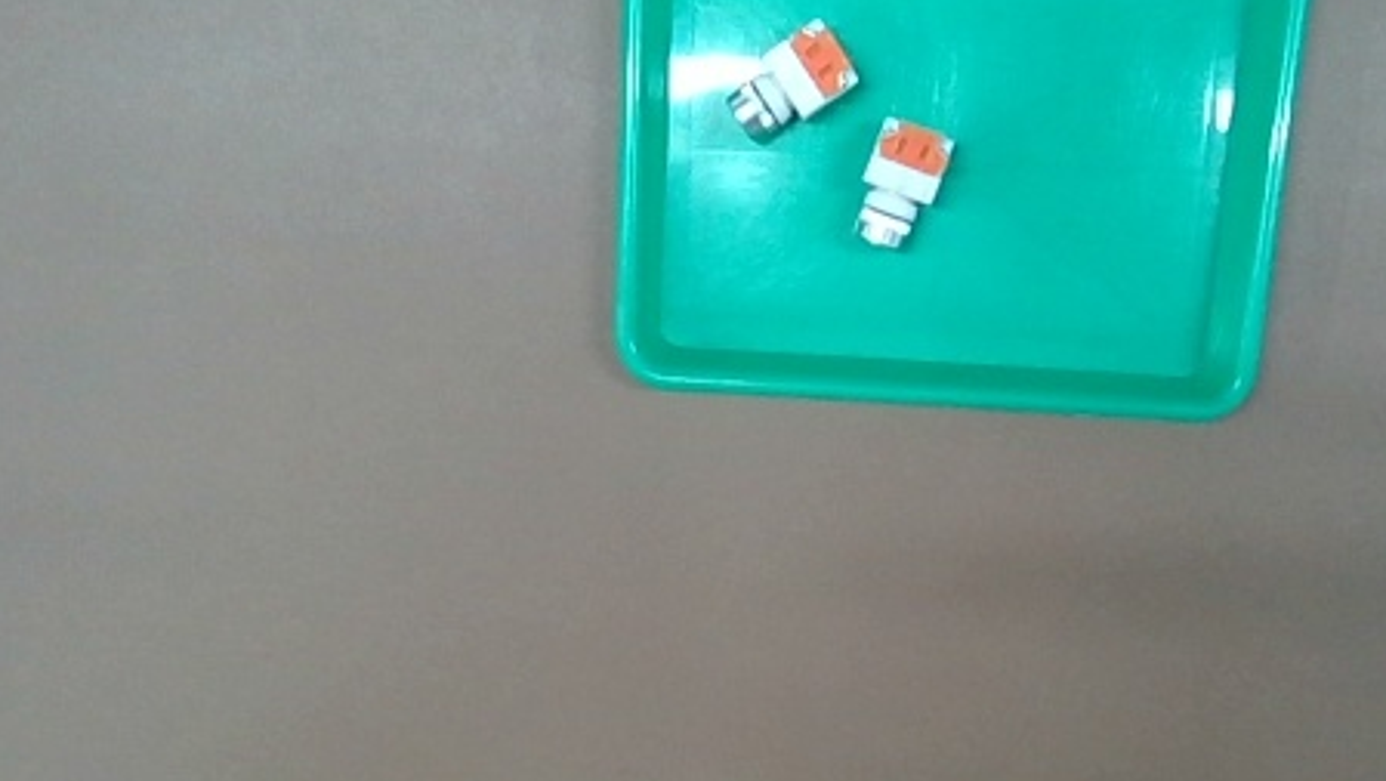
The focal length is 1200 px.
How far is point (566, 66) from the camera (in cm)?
63.2
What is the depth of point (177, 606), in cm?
71.3
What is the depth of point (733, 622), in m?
0.698
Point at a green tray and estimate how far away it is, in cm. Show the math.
Location: (964, 371)
Edge pixels: (620, 137), (1286, 166)
Size in pixels = sqrt((1286 - 620)^2 + (166 - 137)^2) = 667 px
Actual size ≈ 34.0 cm
Depth = focal length * actual size / size in pixels = 1200 * 34.0 / 667 = 61.2 cm
